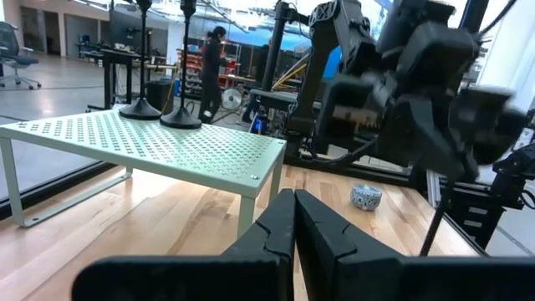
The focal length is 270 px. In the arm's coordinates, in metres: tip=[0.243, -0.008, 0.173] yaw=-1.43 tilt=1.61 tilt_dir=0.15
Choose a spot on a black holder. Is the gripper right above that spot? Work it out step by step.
Black holder: at (140, 111)
Where the gripper would land: below the image
Offset right in the image: about -0.234 m
Offset up in the image: about 0.378 m
Image right, in the arm's axes = (cos(yaw), sin(yaw)) = (cos(-1.43), sin(-1.43)) = (0.140, -0.990)
Image up, in the arm's axes = (-sin(yaw), cos(yaw)) = (0.990, 0.140)
Move = offset right * image right + offset up * image up = -0.234 * (0.140, -0.990) + 0.378 * (0.990, 0.140) = (0.341, 0.285) m
Target = tip + move = (0.243, -0.008) + (0.341, 0.285) = (0.584, 0.277) m
Length of the move = sqrt(0.341^2 + 0.285^2) = 0.444 m
Lined up (within 0.02 m)? 0.444 >= 0.02, so no
